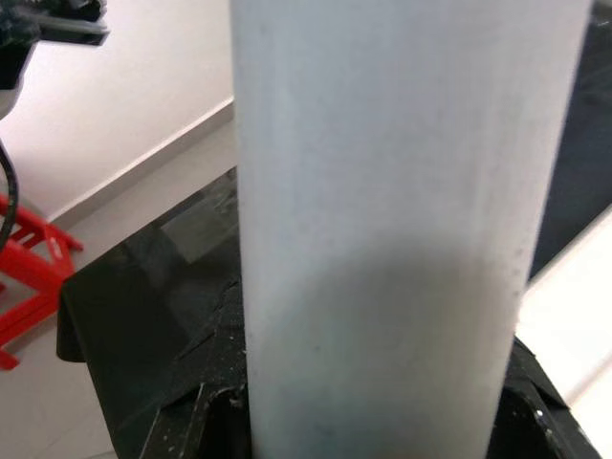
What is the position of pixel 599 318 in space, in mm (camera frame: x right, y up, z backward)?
(163, -52, -216)

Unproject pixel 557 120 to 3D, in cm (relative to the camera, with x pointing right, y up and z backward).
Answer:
(2.8, 1.2, -4.4)

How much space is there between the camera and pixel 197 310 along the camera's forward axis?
307 millimetres

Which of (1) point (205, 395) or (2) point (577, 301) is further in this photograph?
(2) point (577, 301)

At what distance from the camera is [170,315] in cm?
30.8

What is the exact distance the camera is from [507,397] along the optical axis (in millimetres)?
62

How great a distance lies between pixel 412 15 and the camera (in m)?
0.04

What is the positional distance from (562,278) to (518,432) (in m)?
0.23

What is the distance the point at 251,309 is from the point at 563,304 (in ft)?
0.79

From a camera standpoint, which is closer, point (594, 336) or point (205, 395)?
point (205, 395)

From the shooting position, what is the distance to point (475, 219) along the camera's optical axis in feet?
0.15

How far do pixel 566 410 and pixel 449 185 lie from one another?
0.152 feet

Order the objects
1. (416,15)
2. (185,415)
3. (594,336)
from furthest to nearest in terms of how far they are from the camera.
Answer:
(594,336) > (185,415) > (416,15)

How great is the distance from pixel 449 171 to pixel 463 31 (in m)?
0.01

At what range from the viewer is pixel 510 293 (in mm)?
51

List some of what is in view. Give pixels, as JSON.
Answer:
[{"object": "tube", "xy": [402, 219]}]

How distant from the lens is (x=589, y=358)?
0.21 meters

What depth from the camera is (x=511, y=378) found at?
6.4 centimetres
